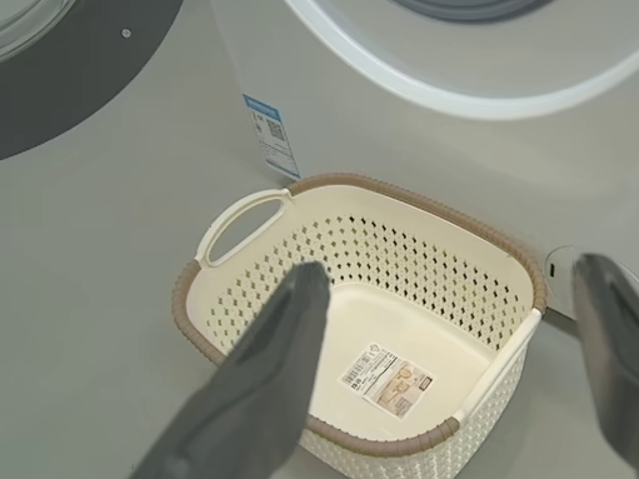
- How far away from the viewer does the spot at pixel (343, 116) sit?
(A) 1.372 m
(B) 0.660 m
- B
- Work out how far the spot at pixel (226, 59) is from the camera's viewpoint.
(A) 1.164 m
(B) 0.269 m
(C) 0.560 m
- A
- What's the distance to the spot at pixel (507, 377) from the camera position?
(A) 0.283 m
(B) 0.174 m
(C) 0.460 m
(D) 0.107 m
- C
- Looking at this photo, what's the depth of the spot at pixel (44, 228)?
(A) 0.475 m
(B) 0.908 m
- B
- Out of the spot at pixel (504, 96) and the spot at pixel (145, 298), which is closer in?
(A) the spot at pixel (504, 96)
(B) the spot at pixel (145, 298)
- A
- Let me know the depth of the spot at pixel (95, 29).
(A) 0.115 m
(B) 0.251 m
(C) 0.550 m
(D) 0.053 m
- C
